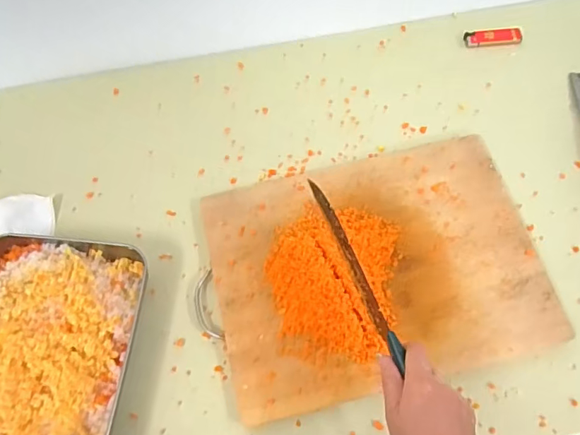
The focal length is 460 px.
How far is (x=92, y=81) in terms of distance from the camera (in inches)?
26.95

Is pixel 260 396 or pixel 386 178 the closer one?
pixel 260 396

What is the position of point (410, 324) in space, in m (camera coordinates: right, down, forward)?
(0.134, 0.119, 0.508)

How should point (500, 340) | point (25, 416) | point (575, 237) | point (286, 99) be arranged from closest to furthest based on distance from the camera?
point (25, 416), point (500, 340), point (575, 237), point (286, 99)

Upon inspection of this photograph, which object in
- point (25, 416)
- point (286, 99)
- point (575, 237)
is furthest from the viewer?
point (286, 99)

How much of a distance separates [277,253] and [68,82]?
0.422 m

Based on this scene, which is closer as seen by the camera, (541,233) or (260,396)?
(260,396)

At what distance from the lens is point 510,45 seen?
686 mm

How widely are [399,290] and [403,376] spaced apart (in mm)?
155

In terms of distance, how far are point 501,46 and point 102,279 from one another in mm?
640

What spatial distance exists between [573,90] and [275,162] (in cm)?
43.4

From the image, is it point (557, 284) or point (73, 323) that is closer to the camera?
point (73, 323)

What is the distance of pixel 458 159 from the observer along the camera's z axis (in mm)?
595

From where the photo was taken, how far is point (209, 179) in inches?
24.00

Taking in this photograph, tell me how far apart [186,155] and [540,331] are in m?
0.481

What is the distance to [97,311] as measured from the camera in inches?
19.71

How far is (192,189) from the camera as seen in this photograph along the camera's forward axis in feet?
1.982

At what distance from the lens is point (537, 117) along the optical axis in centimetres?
63.9

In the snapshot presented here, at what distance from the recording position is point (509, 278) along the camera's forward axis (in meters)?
0.531

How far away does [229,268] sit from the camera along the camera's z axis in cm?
54.0

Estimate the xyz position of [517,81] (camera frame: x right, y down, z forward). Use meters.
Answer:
(0.327, -0.195, 0.664)

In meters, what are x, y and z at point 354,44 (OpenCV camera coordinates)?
(0.097, -0.261, 0.699)

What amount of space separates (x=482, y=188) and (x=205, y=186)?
354mm
